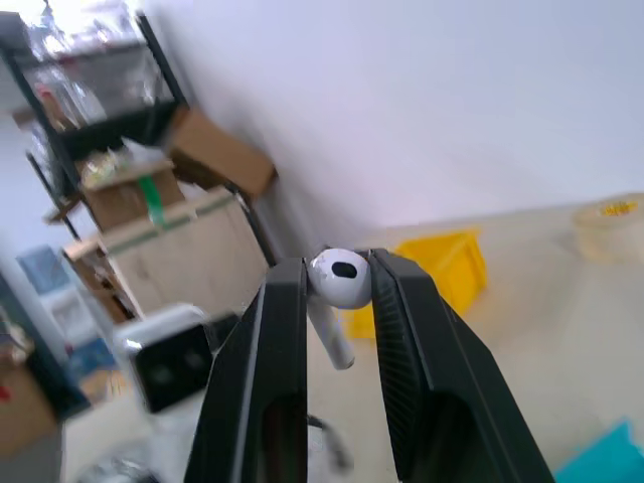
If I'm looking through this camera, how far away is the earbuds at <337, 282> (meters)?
0.096
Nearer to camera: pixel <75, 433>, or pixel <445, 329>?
pixel <445, 329>
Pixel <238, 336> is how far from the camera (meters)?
0.068
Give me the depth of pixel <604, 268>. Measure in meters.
0.463
